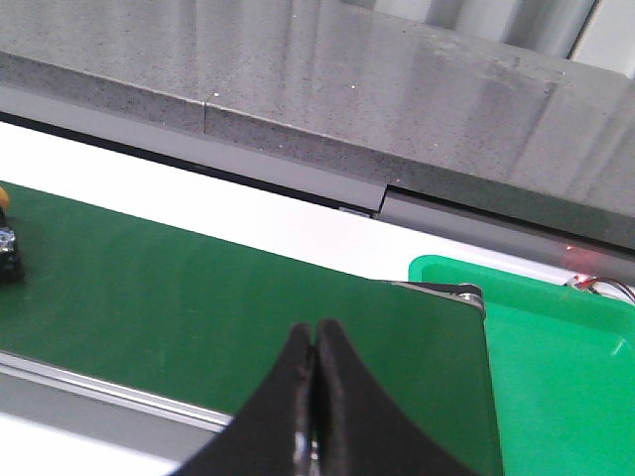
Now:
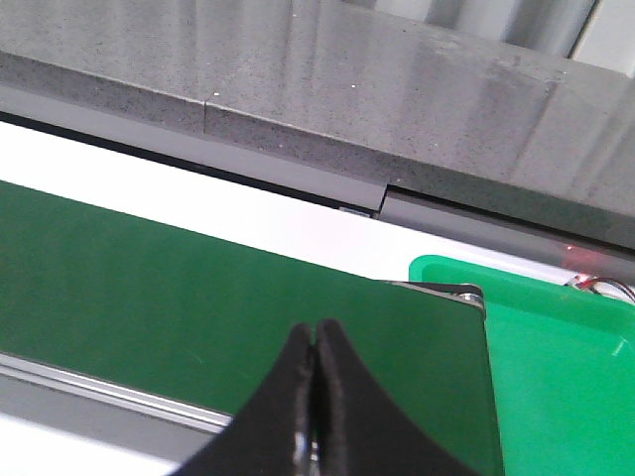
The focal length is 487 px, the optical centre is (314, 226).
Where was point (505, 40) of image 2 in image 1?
[505, 41]
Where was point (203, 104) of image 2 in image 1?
[204, 105]
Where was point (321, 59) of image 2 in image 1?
[321, 59]
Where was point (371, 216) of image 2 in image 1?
[371, 216]
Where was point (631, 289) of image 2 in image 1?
[630, 289]
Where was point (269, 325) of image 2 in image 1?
[269, 325]
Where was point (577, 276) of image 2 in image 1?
[577, 276]
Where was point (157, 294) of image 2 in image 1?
[157, 293]
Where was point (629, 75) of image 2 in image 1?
[628, 76]
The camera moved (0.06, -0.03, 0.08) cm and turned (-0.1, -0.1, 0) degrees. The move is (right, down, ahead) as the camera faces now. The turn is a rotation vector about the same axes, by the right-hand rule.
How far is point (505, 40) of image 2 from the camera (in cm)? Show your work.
In image 1: (505, 41)
Lens distortion: small
With the camera's turn undone = (505, 41) rotated by (0.1, 0.1, 0) degrees = (506, 40)
Disparity in x = 506 − 505 = 1 px, too small to triangulate
Estimated depth ≈ 102.4 cm
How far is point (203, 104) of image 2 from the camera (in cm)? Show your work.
In image 1: (204, 105)
Lens distortion: small
With the camera's turn undone = (204, 105) rotated by (0.1, 0.1, 0) degrees = (205, 104)
Disparity in x = 205 − 203 = 2 px, too small to triangulate
Estimated depth ≈ 53.8 cm
